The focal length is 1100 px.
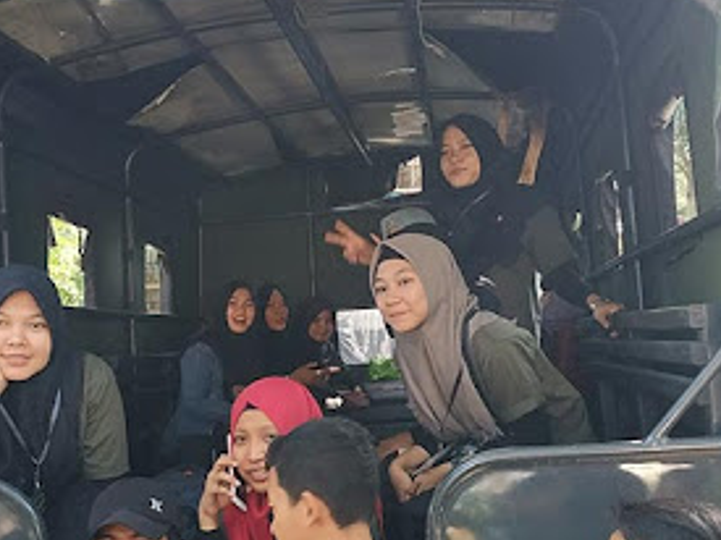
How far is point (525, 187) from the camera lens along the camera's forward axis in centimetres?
672

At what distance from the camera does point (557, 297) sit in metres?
6.65

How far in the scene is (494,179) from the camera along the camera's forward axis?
22.0ft

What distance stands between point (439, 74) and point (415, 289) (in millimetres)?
3807

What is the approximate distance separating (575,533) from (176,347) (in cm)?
661

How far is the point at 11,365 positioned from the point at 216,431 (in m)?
1.81

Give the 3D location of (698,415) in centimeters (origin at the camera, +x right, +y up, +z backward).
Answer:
(123, -53, -395)

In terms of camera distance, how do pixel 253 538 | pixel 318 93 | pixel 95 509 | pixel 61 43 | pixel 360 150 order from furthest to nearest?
pixel 360 150, pixel 318 93, pixel 61 43, pixel 253 538, pixel 95 509

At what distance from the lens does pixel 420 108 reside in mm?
8468

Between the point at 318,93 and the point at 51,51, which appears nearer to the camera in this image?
the point at 51,51

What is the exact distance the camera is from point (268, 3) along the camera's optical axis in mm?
6153

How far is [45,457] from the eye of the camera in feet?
13.3

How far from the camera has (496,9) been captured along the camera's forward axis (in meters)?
6.35

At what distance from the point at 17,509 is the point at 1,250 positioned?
3.28 m

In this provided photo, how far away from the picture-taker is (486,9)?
638cm

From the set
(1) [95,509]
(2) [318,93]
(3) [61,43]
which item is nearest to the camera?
(1) [95,509]

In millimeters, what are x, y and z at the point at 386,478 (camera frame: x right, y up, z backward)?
(103, -822, -4252)

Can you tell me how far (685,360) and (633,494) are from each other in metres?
0.94

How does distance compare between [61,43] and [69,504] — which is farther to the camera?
[61,43]

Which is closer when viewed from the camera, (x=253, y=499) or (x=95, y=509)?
(x=95, y=509)

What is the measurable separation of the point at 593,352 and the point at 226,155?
4299 millimetres

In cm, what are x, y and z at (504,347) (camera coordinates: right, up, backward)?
(54, -29, -408)

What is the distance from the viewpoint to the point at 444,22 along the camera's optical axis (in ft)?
21.9
